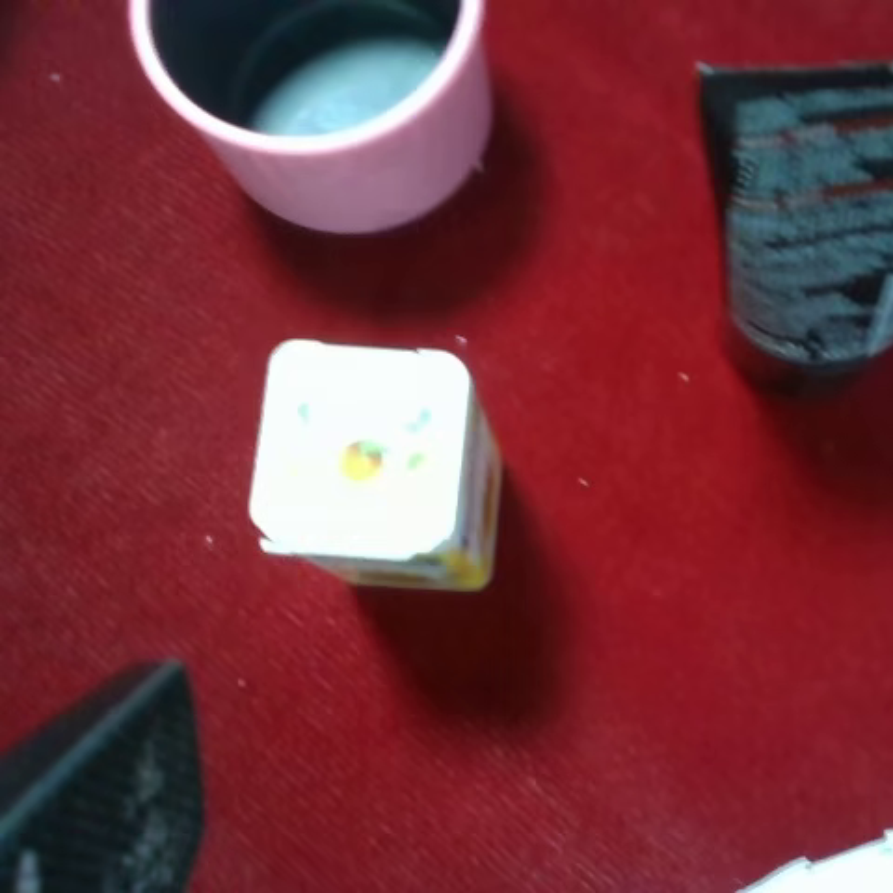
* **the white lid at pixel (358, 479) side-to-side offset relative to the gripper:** Left: 4.7 cm.
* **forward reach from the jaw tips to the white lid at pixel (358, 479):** 11.0 cm.
